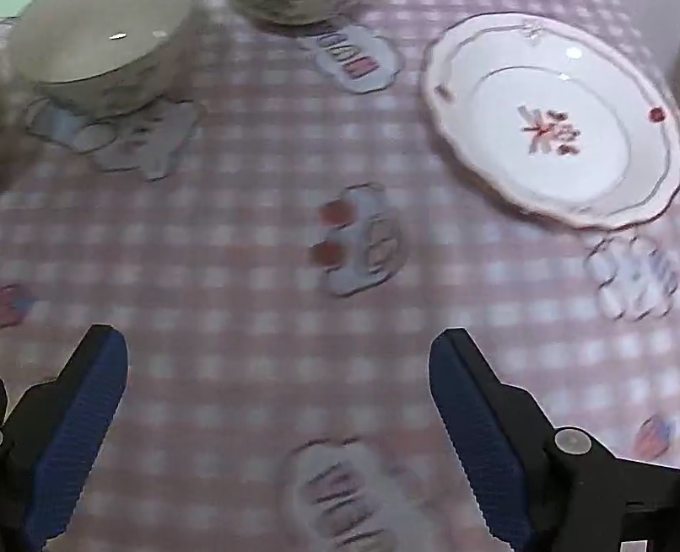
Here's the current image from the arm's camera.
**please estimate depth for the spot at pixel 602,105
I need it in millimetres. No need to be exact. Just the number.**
313

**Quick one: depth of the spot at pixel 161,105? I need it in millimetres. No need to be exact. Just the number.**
309

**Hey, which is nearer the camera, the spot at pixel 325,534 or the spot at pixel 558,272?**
spot at pixel 325,534

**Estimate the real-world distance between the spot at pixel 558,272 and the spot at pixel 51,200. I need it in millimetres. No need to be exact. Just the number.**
294

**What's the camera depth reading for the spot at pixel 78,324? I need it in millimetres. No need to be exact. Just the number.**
243

